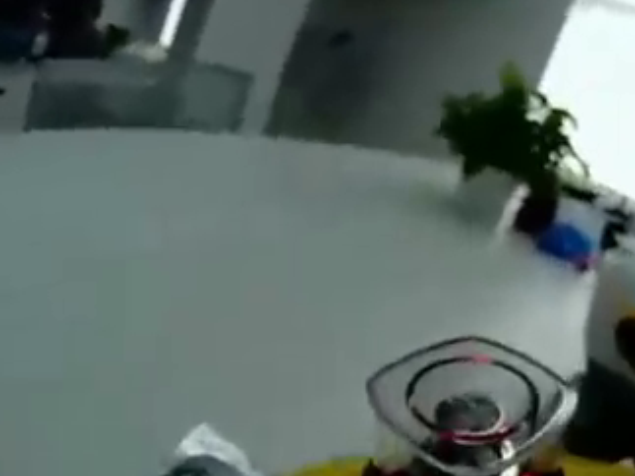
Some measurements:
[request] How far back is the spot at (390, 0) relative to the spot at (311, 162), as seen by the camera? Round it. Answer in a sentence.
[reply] It's 1.7m farther away.
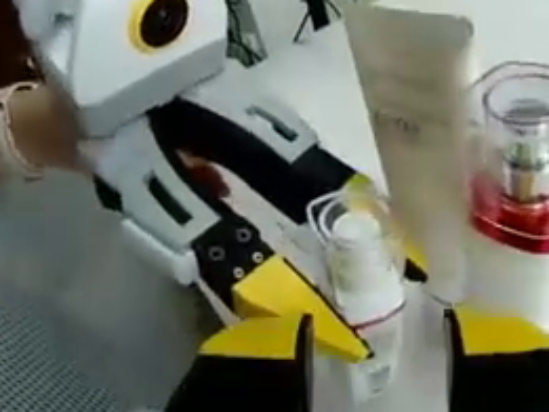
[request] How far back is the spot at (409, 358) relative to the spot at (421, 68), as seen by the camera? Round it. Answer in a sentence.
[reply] It's 0.1m farther away.
